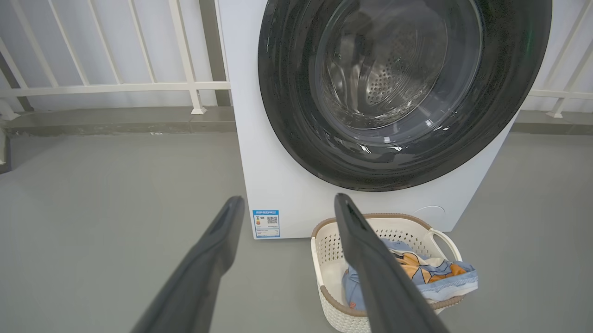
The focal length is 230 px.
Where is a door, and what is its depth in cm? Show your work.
Pixel: (287, 115)
Endpoints: (261, 95), (526, 95)
Apparent size = 526 − 261 = 265 px
Actual size ≈ 47.1 cm
Distance = focal length × actual size / apparent size = 230 × 47.1 / 265 = 40.9 cm
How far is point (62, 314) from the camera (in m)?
0.472
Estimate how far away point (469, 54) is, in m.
0.400
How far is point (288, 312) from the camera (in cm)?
49.3
